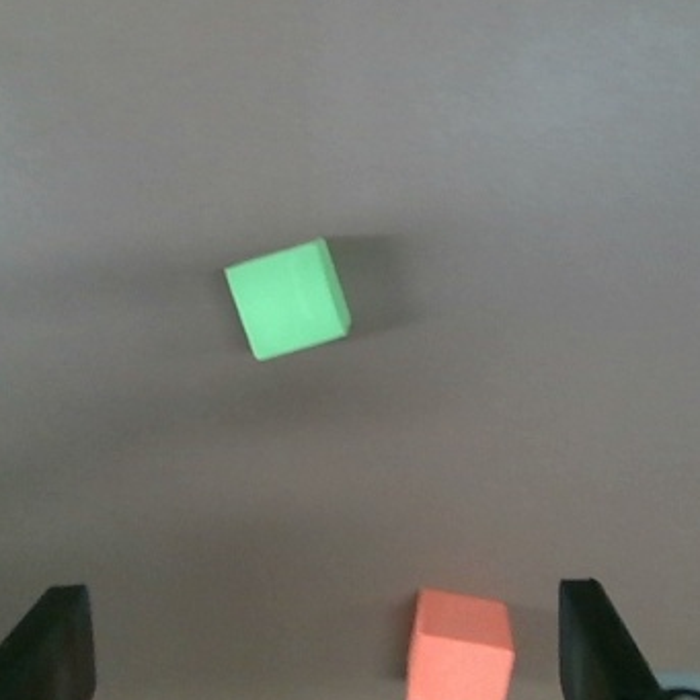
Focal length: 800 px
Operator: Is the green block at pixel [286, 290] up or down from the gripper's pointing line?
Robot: up
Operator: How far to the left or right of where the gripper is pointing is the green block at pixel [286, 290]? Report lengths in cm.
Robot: left: 4.4 cm
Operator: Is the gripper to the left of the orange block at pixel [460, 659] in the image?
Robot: yes
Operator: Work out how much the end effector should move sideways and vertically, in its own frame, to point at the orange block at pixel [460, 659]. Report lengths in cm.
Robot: right: 6.8 cm, then down: 22.4 cm
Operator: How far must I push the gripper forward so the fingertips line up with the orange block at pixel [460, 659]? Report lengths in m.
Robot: around 0.347 m
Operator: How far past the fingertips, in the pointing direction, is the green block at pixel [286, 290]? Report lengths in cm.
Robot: around 32.9 cm
